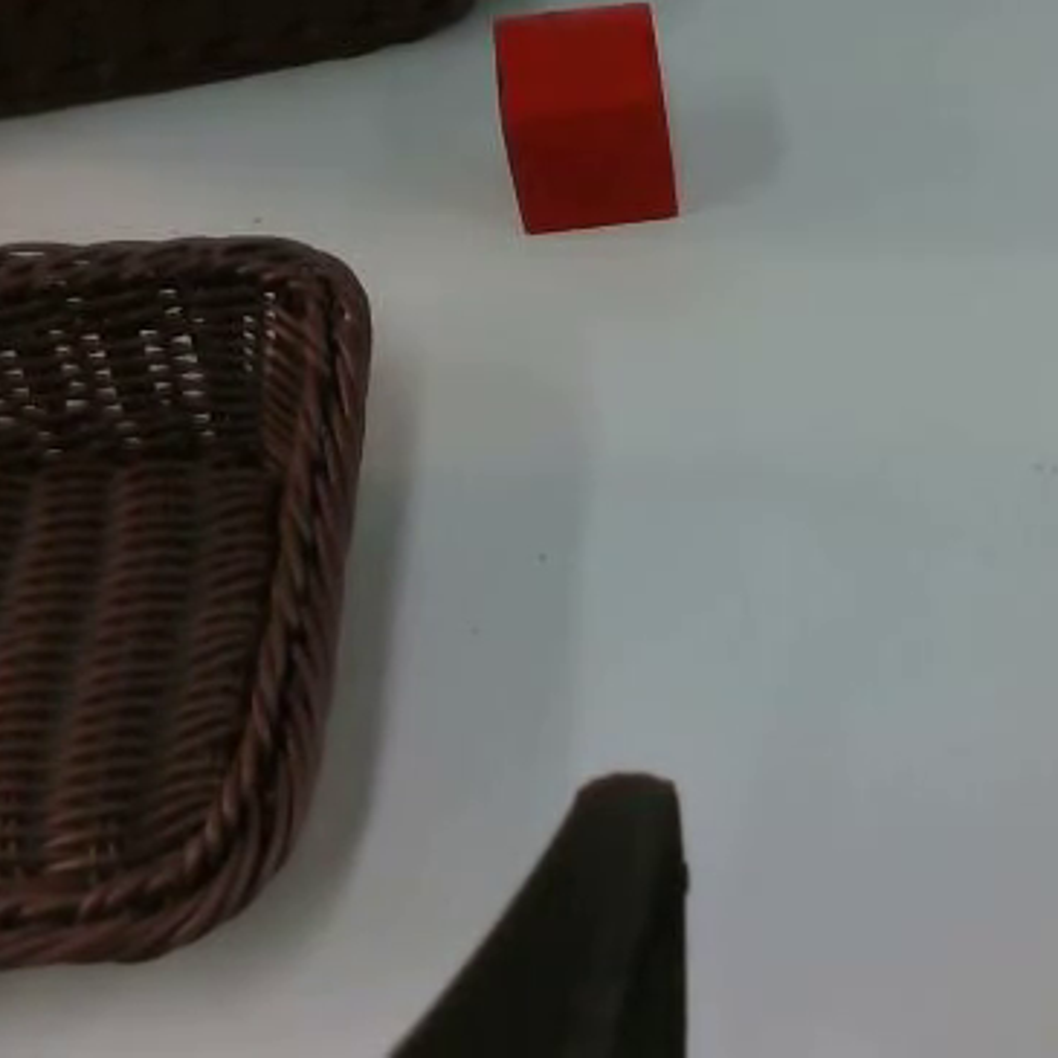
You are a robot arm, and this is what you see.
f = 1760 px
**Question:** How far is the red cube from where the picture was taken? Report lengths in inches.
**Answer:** 20.6

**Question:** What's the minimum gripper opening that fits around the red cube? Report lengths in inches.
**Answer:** 1.9

